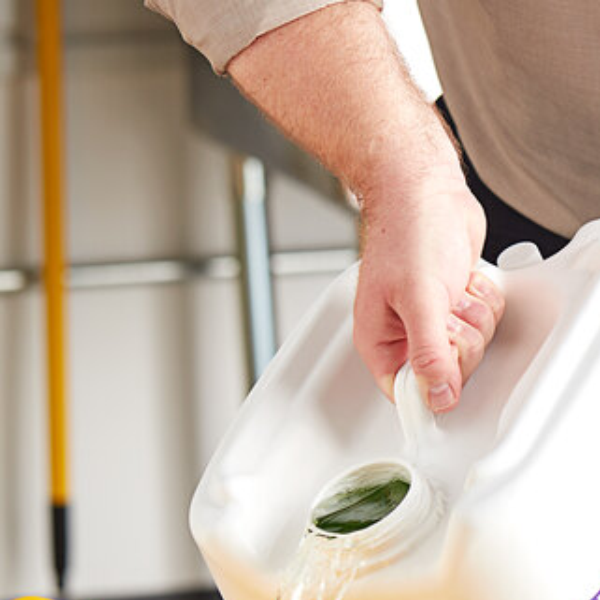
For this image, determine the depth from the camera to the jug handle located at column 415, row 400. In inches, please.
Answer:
56.6in.
